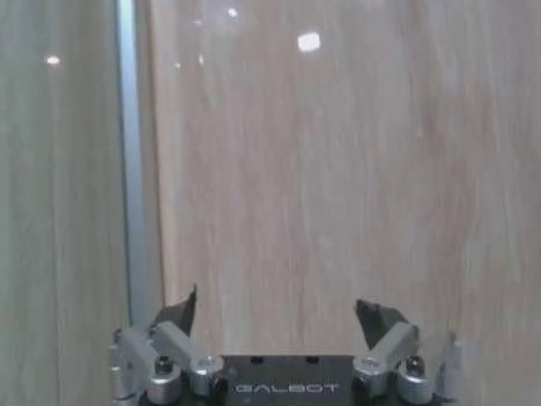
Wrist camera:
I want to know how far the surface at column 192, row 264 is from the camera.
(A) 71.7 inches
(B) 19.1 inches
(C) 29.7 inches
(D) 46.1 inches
B
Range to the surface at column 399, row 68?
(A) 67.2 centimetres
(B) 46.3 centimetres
B
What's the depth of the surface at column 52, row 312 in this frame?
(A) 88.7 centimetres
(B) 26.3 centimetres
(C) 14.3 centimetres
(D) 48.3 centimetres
D
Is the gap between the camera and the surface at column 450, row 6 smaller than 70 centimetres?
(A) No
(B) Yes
B
